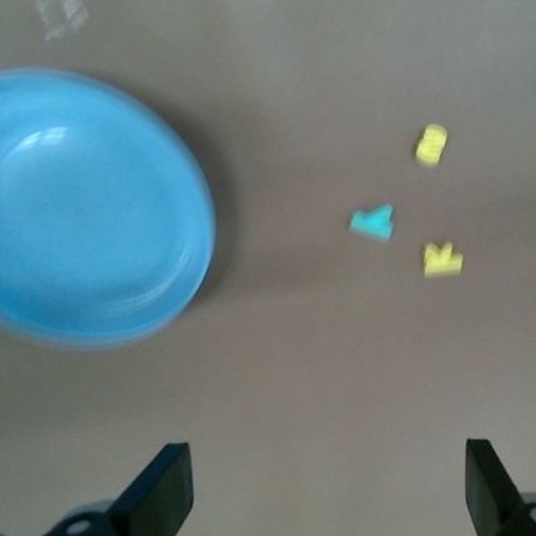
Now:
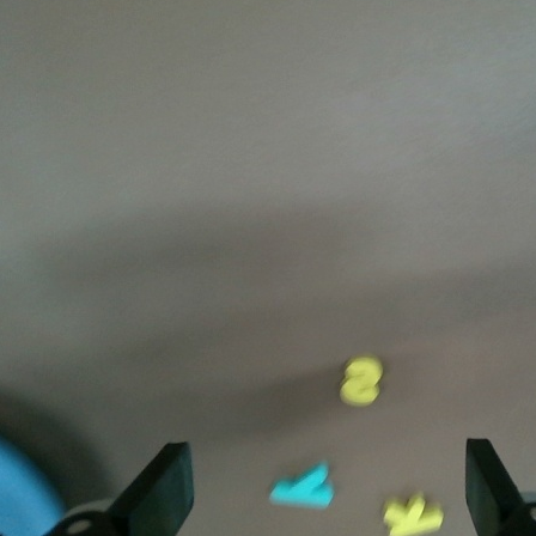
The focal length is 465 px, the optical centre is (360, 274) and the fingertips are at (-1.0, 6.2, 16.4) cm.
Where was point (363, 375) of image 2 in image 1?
[434, 139]
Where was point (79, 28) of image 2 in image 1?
out of view
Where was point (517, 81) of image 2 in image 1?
out of view
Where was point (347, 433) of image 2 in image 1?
[412, 184]
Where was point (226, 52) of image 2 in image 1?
out of view
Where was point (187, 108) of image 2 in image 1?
out of view
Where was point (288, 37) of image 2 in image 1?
out of view
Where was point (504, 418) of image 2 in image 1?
[519, 196]
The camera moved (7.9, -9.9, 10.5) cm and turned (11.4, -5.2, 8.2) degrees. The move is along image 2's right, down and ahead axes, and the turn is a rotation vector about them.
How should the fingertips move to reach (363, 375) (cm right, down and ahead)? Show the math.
In image 1: (434, 139)
Lens distortion: small
Without the rotation = (434, 139) rotated by (-11.4, 5.2, -8.2) degrees = (461, 222)
Shift in y = 222 - 375 = -153 px
Pixels from centre = 222 - 274 = -52 px
Depth = (focal length * move down - pixels from centre * move ahead) / shift = (465 * (-9.9) - (-52) * 10.5) / (-153) = (-4603.5 - (-546)) / (-153) = -4057.5 / (-153) = 26.5 cm
Right of the camera = (x - centre x) * depth / focal length = (363 - 360) * 26.5 / 465 = 0.2 cm
Down from the camera = (y - centre y) * depth / focal length = (375 - 274) * 26.5 / 465 = 5.8 cm
From the fingertips = (right, down, depth) - fingertips = (0.2, 5.8, 26.5) - (-1.0, 6.2, 16.4) = (1.2, -0.4, 10.1) cm
Would closing now pinch that exact spot? no
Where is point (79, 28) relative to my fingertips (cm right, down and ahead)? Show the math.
In image 1: out of view, so can't triangulate
Depth by eye ~ 21.4 cm
Right of the camera ~ -13.1 cm
Down from the camera ~ -11.5 cm
From the fingertips = (right, down, depth) - fingertips = (-13.1, -11.5, 21.4) - (-1.0, 6.2, 16.4) = (-12.1, -17.7, 5.0) cm
Would closing now pinch that exact spot? no
